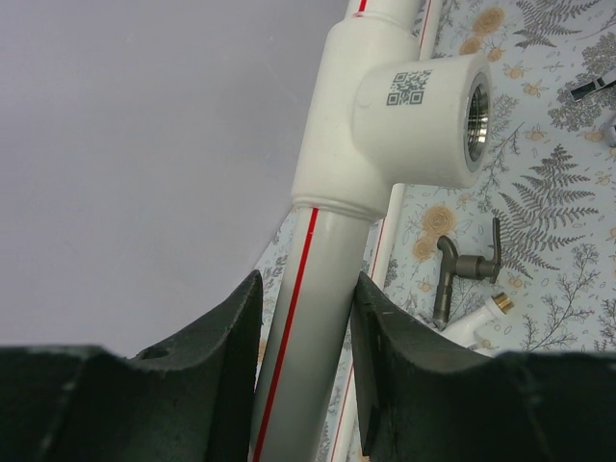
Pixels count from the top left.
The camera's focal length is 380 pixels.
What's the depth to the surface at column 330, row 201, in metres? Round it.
0.12 metres.
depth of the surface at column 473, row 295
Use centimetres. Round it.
45 centimetres.
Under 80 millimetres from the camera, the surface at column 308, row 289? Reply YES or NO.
NO.
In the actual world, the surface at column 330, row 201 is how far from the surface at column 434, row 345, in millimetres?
56 millimetres.
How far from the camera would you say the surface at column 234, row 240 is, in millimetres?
641 millimetres.
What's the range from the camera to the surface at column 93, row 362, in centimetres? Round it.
4 centimetres.
